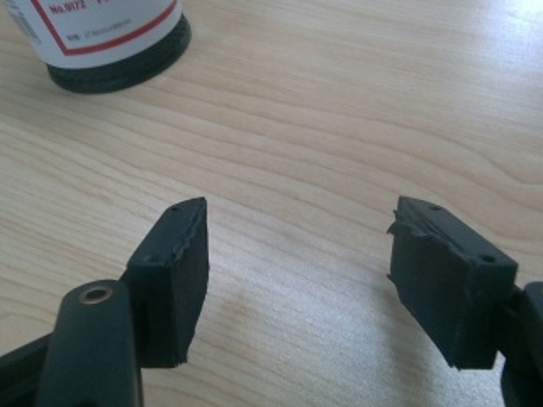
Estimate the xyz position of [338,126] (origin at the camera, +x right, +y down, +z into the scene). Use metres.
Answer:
(0.028, -0.033, 0.156)

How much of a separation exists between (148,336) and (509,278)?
6.6cm

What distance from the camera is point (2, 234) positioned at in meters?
0.143

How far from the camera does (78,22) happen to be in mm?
162

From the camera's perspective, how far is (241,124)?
163 millimetres

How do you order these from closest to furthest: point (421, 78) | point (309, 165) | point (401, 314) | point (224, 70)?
point (401, 314) < point (309, 165) < point (421, 78) < point (224, 70)

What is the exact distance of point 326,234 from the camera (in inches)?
4.99

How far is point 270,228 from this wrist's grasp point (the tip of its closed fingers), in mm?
20

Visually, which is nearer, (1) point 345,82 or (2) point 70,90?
(1) point 345,82

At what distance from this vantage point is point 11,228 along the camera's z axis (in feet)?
0.474

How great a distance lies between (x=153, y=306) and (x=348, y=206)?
8.3 centimetres

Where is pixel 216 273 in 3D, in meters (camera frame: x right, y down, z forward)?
(-0.018, 0.023, 0.123)

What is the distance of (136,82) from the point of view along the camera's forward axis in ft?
0.623

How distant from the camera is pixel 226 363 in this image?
0.106 meters

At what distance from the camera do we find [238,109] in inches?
6.66

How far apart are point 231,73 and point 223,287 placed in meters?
0.114

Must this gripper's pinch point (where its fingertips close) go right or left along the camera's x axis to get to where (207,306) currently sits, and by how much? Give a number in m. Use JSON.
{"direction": "left", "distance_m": 0.028}

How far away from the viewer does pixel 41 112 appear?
0.611 ft

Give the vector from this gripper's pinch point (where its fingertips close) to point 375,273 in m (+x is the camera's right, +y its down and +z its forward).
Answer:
(0.025, 0.016, 0.004)

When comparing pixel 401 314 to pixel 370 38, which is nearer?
pixel 401 314

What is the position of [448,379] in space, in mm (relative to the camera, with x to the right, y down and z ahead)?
(47, 47, 97)

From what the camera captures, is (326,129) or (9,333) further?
(326,129)

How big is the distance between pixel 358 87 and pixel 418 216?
3.95 inches

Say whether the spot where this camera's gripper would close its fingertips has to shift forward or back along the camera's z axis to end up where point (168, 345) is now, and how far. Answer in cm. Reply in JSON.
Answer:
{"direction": "back", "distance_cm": 4.3}

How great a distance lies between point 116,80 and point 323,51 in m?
0.106

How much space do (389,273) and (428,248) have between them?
0.039 m

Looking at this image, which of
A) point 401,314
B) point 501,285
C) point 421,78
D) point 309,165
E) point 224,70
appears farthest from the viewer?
point 224,70
